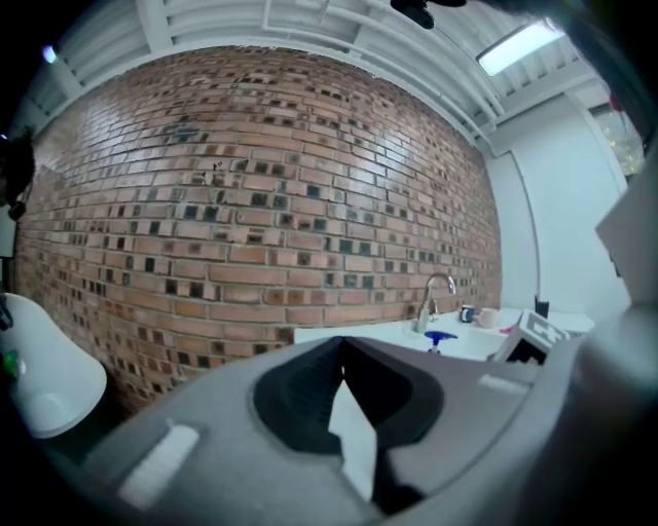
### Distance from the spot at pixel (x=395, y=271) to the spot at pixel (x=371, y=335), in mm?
About 263 millimetres apart.

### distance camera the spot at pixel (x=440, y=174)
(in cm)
Somewhere near 75.4 centimetres.

